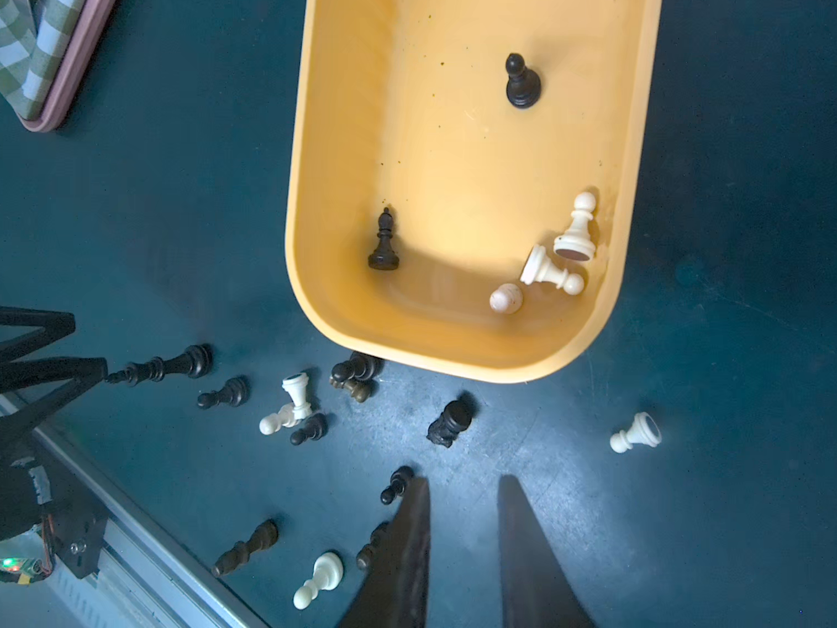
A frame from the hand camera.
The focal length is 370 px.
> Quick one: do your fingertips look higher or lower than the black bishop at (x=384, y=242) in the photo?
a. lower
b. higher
a
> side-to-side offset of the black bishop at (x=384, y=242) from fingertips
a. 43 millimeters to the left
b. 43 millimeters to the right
a
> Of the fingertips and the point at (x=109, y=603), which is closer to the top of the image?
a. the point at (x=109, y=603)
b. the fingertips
b
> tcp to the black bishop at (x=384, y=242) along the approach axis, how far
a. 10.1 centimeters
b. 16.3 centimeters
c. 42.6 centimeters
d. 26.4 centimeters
b
